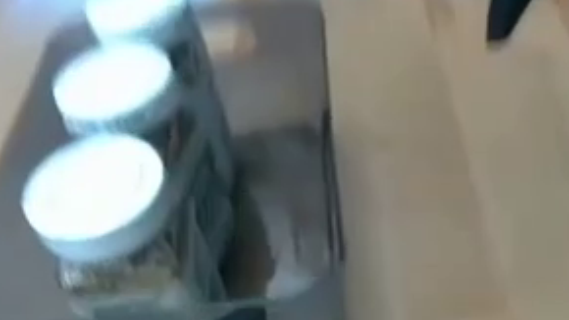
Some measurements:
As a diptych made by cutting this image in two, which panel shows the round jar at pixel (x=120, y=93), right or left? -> left
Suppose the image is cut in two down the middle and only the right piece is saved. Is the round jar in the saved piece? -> no
